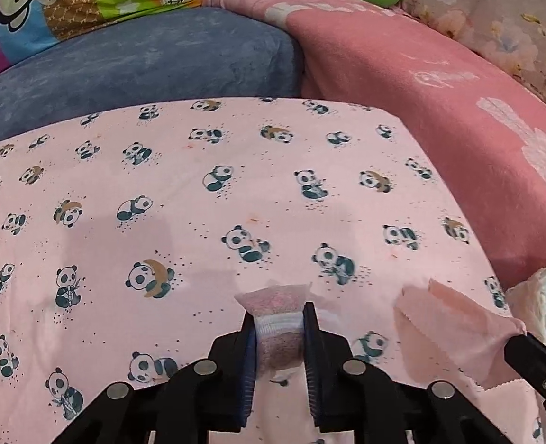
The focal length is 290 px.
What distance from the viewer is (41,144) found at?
276 millimetres

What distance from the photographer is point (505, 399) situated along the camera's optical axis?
0.509ft

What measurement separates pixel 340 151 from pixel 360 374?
265 mm

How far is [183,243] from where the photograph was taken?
0.22 meters

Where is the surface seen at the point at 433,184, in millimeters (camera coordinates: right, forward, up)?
(184, 298, 46)

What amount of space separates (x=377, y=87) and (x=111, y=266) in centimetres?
48.1

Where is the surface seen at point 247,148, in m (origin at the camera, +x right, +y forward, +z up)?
(-0.026, 0.286, 0.073)

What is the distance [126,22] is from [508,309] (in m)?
0.97

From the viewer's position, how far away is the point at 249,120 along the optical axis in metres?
0.32

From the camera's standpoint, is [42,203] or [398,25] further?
[398,25]

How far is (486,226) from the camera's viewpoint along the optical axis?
37.1 centimetres

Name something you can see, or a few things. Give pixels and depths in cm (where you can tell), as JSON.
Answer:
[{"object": "blue cushion", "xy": [133, 65], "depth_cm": 41.9}, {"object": "clear plastic wrapper", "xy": [276, 335]}, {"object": "scrap", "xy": [451, 335]}, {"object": "panda-print cloth", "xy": [133, 259], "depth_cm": 20.2}]

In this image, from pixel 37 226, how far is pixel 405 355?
1.095 feet

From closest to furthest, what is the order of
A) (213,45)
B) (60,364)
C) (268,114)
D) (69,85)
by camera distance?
(60,364) → (268,114) → (69,85) → (213,45)

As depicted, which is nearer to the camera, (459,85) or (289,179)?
(289,179)

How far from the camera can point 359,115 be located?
363 mm

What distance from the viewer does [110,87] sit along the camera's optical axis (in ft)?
1.28

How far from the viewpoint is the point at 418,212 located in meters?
0.27
